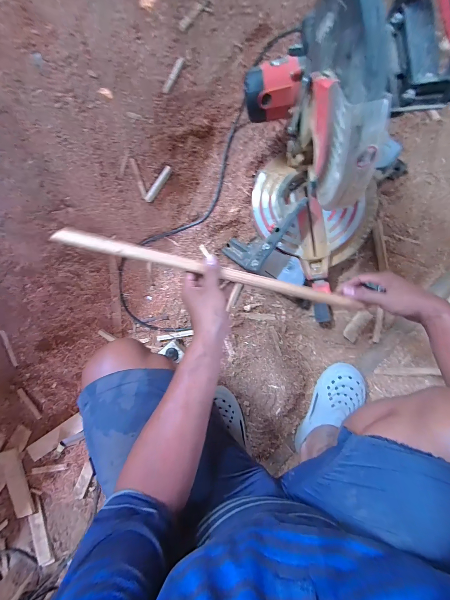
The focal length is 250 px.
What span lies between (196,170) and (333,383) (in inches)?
26.79

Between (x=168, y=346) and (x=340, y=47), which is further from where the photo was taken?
(x=168, y=346)

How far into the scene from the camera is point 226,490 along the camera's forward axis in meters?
0.41

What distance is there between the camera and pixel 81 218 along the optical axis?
0.75 metres

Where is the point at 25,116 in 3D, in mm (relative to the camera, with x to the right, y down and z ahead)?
(-567, -520, 715)

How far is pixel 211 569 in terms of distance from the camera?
0.744 feet

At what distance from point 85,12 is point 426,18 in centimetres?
87.3

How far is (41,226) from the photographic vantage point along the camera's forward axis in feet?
2.47

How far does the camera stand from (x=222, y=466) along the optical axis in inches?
16.65

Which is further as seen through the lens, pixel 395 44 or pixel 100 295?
pixel 100 295

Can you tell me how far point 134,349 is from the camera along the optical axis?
444 millimetres

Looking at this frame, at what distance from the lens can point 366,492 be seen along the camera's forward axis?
0.31 metres

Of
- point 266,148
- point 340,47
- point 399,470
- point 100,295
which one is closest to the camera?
point 399,470

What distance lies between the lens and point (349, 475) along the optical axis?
1.097 ft

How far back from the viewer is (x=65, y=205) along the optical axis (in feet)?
2.44

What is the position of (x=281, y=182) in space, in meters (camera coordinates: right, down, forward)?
(0.139, -0.290, 0.623)

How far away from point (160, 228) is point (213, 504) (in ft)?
2.11

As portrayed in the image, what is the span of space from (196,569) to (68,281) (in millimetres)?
743

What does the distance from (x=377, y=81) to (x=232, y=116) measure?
50.6cm

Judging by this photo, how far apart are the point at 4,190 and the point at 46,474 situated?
884 millimetres

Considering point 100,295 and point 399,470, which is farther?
point 100,295

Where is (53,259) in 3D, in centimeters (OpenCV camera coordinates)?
(-51.4, -12.2, 75.3)

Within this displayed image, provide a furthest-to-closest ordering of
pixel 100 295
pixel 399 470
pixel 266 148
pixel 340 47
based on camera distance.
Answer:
pixel 100 295
pixel 266 148
pixel 340 47
pixel 399 470
